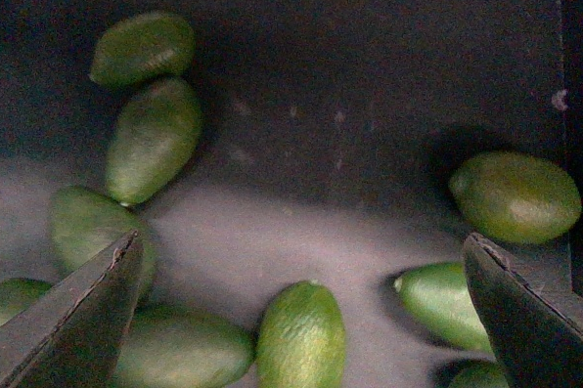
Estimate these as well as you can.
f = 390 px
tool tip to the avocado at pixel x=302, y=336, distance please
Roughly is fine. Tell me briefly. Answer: roughly 0.16 m
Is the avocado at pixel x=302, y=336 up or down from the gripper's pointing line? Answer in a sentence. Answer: The gripper should go down.
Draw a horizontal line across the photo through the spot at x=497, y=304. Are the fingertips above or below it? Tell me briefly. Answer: In the photo, the fingertips are above the spot at x=497, y=304.
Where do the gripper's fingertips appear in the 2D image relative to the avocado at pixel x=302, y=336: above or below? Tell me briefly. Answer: In the 2D image, the gripper's fingertips are above the avocado at pixel x=302, y=336.
